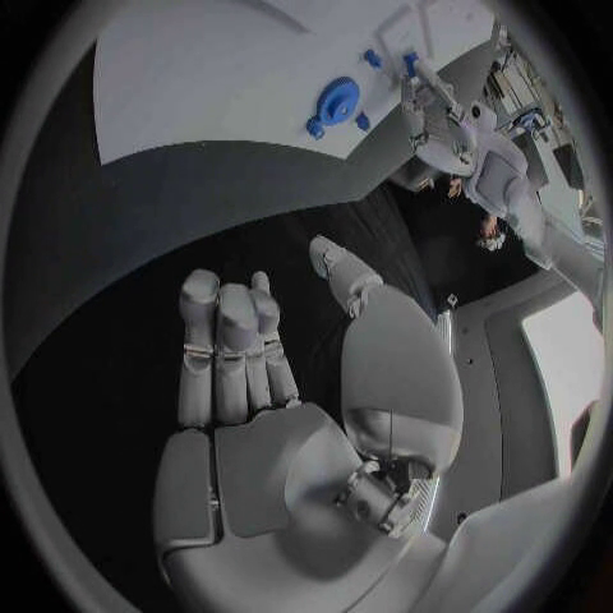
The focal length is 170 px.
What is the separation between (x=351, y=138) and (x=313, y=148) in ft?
0.283

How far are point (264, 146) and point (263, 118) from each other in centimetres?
4.3

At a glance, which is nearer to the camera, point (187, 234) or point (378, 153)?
point (187, 234)

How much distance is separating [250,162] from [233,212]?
9.9 cm

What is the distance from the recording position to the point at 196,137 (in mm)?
113

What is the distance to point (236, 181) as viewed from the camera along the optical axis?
8.39 inches

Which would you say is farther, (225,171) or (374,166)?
(374,166)

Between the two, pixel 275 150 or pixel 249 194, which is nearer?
pixel 275 150

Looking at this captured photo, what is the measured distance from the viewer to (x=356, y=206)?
4.631 feet

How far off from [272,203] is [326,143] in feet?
0.490

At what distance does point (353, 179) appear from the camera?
45.6 centimetres

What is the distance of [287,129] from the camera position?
0.568ft

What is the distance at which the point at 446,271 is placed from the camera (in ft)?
7.914

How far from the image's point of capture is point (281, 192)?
12.47 inches

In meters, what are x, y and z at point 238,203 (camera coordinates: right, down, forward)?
(-0.109, -0.140, 0.263)

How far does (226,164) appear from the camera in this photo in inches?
6.76

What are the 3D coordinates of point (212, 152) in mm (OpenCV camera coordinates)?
(-97, -133, 144)

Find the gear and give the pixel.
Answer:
(337, 101)
